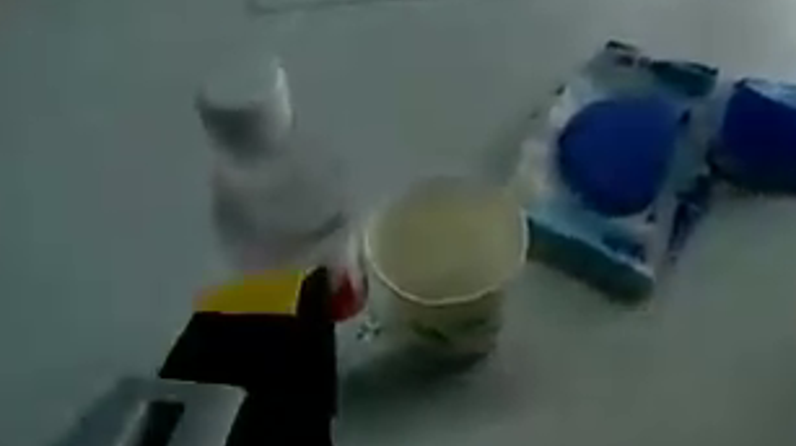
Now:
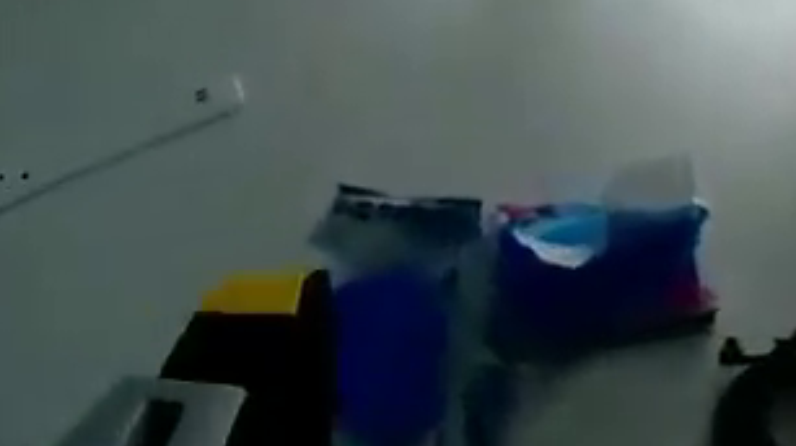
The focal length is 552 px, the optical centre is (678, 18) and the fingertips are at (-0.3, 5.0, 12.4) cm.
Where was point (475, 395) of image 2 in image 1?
[686, 193]
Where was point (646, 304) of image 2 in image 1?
out of view
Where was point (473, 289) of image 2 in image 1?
[700, 124]
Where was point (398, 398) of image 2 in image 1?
[626, 182]
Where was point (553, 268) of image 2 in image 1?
[773, 105]
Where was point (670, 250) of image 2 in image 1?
out of view
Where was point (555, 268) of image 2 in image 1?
[775, 105]
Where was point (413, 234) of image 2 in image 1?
[663, 81]
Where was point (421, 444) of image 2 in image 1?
[637, 213]
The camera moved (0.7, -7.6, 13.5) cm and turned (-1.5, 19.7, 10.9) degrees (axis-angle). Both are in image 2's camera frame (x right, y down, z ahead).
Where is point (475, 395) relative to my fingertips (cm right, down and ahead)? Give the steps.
In image 1: (686, 193)
Lens distortion: too large to triangulate
Estimated depth ≈ 22.7 cm
Right of the camera ≈ -10.7 cm
Down from the camera ≈ 19.9 cm
Offset = (right, down, depth) − fingertips = (-10.7, 19.9, 22.7) − (-0.3, 5.0, 12.4) = (-10.4, 14.9, 10.3) cm
Would the fingertips close on that exact spot? no
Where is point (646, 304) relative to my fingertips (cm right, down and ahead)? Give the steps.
In image 1: out of view, so can't triangulate
Estimated depth ≈ 29.9 cm
Right of the camera ≈ -1.9 cm
Down from the camera ≈ 17.1 cm
Offset = (right, down, depth) − fingertips = (-1.9, 17.1, 29.9) − (-0.3, 5.0, 12.4) = (-1.6, 12.1, 17.5) cm
Would the fingertips close on that exact spot? no
